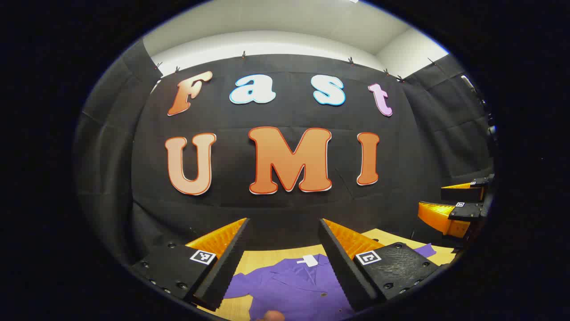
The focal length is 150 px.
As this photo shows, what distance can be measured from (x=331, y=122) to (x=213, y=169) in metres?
0.650

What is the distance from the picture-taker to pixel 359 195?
69.0cm

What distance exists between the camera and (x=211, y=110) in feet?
2.082

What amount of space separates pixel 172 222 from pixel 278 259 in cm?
68.0

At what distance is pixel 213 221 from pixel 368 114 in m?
1.113

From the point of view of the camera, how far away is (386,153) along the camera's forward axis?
2.328 feet

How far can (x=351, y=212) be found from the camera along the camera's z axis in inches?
27.01

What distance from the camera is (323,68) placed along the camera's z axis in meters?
0.690

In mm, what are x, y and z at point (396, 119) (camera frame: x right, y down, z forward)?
(782, -351, 726)

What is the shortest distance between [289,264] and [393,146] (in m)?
0.979

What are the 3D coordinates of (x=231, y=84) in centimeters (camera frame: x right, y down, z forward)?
(-29.8, -50.6, 64.6)

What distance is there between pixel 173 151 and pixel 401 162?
140.3 cm

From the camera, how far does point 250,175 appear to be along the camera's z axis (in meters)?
0.642

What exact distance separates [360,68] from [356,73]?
0.378 ft

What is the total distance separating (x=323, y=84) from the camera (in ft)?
2.248

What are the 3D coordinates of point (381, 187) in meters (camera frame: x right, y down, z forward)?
(0.578, 0.160, 0.704)

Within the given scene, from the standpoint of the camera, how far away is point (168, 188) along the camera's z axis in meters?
0.603

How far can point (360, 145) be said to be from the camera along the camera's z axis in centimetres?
69.3
